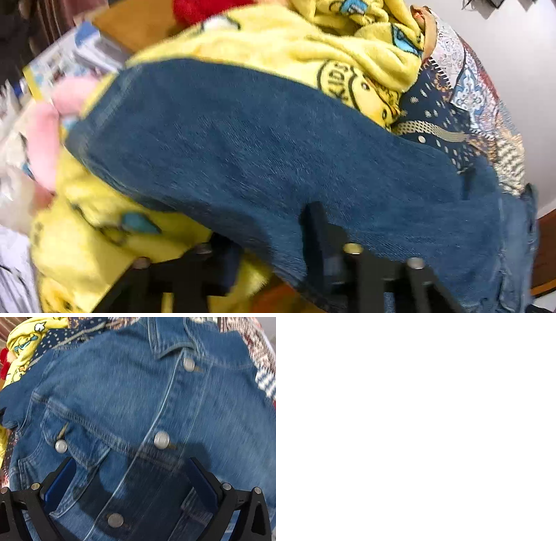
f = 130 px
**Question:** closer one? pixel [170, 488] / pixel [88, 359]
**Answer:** pixel [170, 488]

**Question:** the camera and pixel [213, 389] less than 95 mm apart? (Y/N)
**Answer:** N

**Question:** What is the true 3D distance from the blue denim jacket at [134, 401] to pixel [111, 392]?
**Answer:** 30 mm

